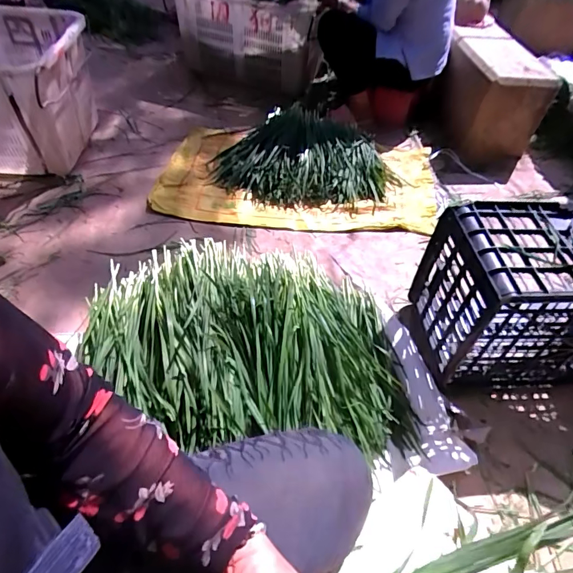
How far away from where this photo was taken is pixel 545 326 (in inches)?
28.85

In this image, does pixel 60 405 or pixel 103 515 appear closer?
pixel 60 405

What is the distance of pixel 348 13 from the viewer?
1.389 m

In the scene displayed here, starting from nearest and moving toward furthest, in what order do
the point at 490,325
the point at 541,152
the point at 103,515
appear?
the point at 103,515, the point at 490,325, the point at 541,152

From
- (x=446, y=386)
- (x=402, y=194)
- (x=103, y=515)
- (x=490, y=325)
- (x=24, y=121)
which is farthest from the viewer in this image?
(x=402, y=194)

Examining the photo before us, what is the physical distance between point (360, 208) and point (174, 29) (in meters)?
1.144

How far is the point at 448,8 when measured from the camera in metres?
1.415

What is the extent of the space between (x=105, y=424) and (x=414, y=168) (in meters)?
1.395

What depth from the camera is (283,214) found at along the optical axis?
125.7cm

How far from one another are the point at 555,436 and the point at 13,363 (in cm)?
98.0

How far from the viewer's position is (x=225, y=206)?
49.31 inches

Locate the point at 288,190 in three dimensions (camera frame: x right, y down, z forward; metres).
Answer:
(0.006, -0.306, 1.278)

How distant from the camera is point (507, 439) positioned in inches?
32.39

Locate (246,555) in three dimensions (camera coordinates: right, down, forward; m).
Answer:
(-0.033, 0.222, 0.332)

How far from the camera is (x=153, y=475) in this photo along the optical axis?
0.333 m

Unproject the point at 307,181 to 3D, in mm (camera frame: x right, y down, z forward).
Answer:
(69, -337, 1291)

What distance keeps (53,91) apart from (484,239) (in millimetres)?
1119

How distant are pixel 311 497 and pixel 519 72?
1556 millimetres

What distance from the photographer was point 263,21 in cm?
137.4

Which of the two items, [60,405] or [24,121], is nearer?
[60,405]

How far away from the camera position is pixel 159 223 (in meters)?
1.183

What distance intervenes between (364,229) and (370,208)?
0.102 metres

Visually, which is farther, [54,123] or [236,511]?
[54,123]
